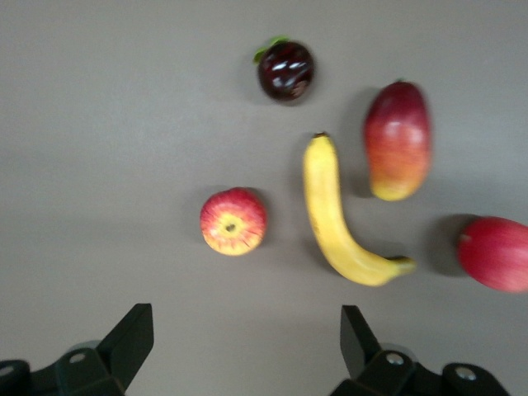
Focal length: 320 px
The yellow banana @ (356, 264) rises 4 centimeters from the work surface.
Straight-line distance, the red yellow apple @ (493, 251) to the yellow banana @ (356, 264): 13 centimeters.
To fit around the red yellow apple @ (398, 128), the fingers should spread 6 centimeters.
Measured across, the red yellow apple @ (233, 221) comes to 7 centimeters.
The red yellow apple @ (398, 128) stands 6 centimeters high.
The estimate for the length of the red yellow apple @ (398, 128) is 12 centimeters.
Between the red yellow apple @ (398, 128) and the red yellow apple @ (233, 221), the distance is 19 centimeters.
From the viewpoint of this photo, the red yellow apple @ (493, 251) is 31 centimeters away.
